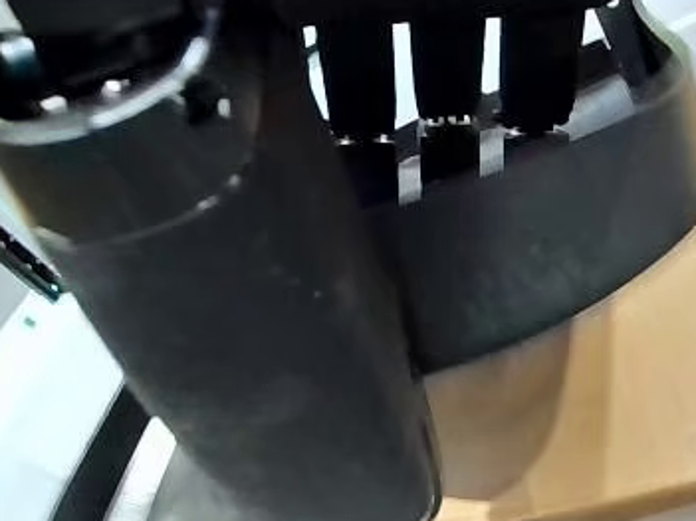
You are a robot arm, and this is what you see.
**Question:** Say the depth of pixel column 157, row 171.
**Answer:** approx. 5.5cm

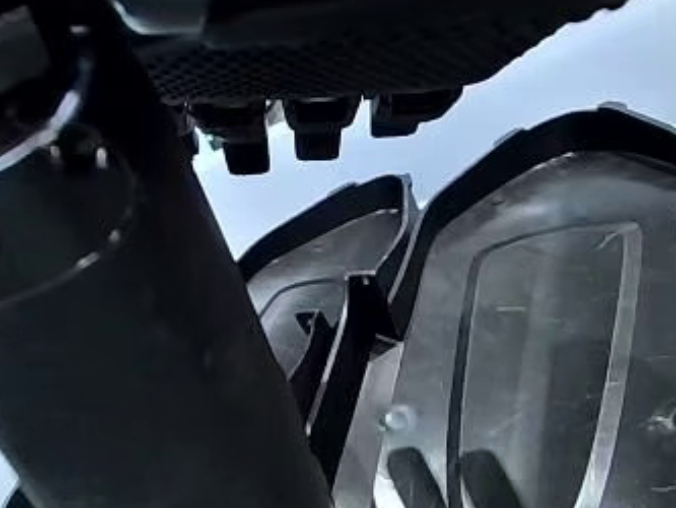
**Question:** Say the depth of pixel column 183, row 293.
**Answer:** approx. 6.3cm

